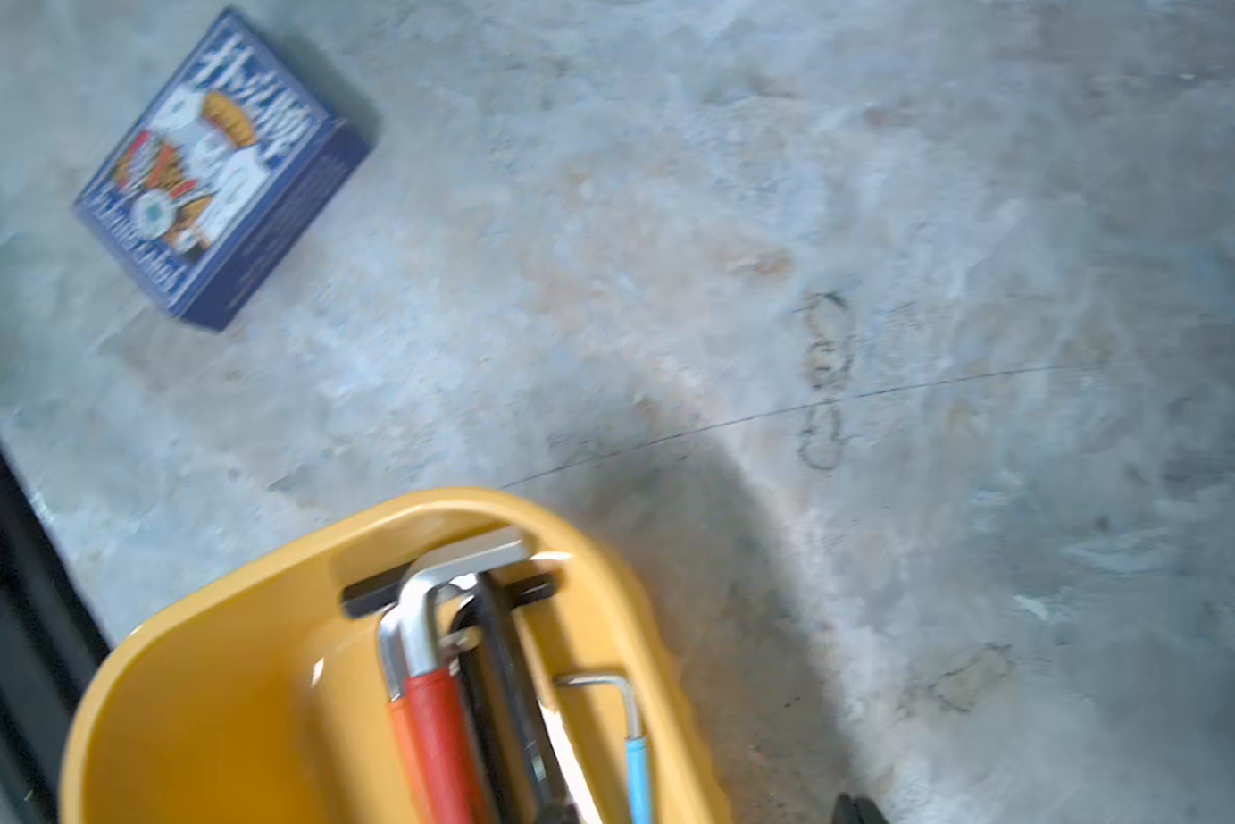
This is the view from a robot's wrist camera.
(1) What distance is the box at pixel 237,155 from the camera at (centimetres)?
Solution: 20.5 centimetres
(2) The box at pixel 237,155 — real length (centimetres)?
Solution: 8.5 centimetres
